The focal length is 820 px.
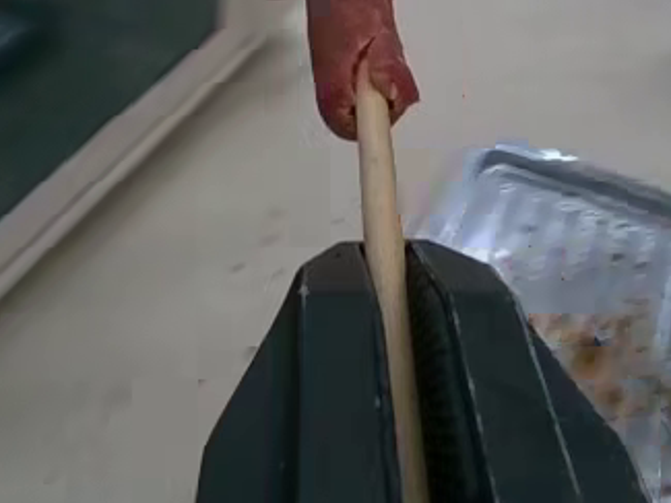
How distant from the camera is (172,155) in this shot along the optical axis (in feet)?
1.234

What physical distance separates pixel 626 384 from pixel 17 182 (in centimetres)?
22.5

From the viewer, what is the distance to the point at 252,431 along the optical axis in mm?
68

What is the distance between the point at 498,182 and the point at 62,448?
8.15 inches

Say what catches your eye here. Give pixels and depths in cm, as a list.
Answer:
- skewer (387, 238): 9.5 cm

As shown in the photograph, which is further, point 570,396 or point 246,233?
point 246,233

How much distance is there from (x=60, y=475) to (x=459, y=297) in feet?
0.767

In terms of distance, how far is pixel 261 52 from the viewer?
0.433m

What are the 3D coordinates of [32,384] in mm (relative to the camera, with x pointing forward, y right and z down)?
(298, -112, 49)

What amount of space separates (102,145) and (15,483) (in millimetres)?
130

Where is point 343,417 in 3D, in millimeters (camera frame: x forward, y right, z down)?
(65, 0, 13)

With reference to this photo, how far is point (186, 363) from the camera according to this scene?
30.3cm

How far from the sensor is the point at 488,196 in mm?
352

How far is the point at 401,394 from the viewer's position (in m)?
0.079

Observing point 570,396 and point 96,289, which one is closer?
point 570,396

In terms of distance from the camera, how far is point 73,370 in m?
0.302

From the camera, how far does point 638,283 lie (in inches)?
12.30

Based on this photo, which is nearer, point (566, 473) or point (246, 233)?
point (566, 473)
